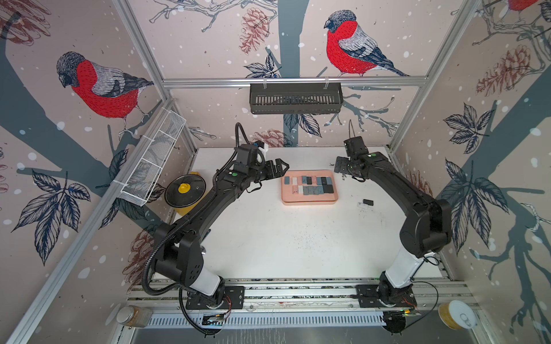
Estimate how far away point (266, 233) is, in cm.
90.1
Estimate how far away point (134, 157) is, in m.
0.724
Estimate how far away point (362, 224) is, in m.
0.934
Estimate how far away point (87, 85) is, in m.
0.616
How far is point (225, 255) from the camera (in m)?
0.849
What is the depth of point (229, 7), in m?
0.766
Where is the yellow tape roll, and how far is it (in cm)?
(455, 314), 67.0 cm
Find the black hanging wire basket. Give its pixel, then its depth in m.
(271, 100), 1.078 m
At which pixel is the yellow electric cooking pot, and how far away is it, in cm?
(182, 191), 88.2 cm
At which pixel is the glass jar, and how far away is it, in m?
(137, 316), 0.654 m
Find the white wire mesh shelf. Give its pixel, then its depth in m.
(139, 186), 0.801 m
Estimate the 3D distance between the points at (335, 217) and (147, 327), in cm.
80.0
